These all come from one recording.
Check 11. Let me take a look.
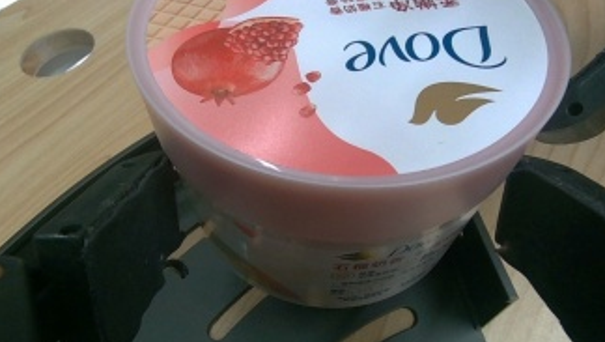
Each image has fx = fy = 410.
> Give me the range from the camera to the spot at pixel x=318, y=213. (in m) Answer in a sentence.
The depth is 0.064 m.
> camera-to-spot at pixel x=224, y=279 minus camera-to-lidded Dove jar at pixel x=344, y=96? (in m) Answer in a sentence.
It's 0.106 m deeper.
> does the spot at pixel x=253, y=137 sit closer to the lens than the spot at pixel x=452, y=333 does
yep
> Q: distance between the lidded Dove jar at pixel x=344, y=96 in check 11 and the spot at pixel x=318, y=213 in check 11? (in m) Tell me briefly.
0.020 m
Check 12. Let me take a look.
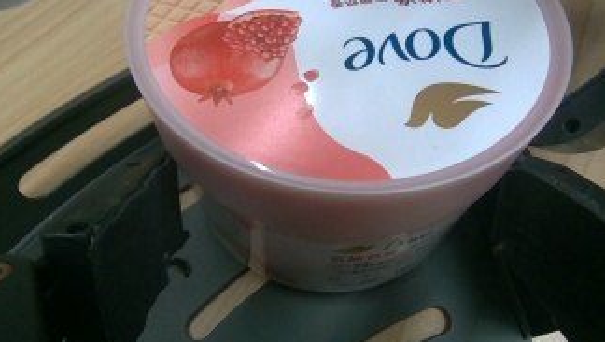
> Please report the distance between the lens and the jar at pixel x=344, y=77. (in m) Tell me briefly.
Estimated at 0.069 m.
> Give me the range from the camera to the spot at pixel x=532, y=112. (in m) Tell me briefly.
About 0.067 m from the camera.
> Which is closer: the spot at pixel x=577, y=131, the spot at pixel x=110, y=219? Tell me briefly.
The spot at pixel x=110, y=219, I think.
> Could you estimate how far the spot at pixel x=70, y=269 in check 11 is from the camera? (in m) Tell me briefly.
0.062 m.
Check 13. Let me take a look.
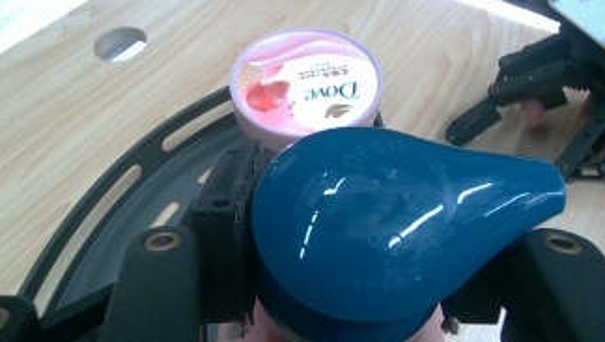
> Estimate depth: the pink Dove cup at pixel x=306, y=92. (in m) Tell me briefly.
Estimated at 0.248 m.
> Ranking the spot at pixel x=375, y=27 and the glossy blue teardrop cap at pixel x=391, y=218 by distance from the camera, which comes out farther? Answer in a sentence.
The spot at pixel x=375, y=27 is farther.
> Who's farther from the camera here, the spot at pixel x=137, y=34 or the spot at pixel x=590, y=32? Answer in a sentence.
The spot at pixel x=137, y=34 is deeper.
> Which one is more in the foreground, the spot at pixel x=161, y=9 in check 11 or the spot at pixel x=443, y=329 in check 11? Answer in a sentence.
The spot at pixel x=161, y=9 in check 11 sits closer.
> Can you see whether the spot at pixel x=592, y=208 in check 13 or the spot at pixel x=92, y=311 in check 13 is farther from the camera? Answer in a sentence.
The spot at pixel x=592, y=208 in check 13 is the farther one.
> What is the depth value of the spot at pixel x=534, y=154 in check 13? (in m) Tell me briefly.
Depth: 0.309 m.
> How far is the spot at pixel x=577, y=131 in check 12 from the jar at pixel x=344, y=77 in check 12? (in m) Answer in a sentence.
My estimate is 0.059 m.
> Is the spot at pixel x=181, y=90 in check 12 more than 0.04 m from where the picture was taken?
yep
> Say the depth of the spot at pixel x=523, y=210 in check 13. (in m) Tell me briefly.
0.073 m or so.
